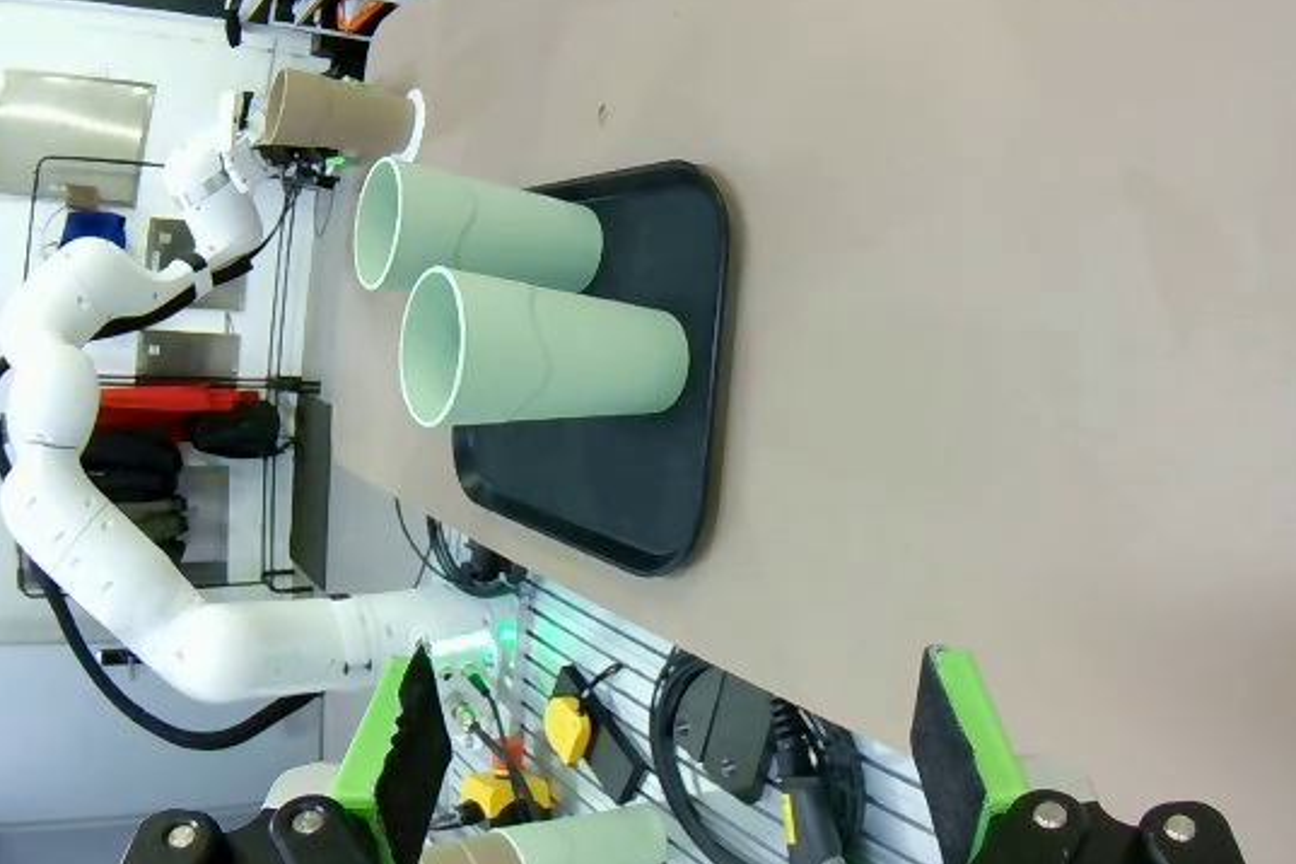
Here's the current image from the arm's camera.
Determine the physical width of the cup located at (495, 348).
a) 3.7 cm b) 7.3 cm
b) 7.3 cm
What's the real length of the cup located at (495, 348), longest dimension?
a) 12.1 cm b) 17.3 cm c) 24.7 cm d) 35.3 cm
b) 17.3 cm
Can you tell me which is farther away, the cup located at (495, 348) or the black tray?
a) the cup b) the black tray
b) the black tray
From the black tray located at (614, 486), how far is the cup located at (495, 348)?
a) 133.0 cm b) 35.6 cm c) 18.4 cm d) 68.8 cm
c) 18.4 cm
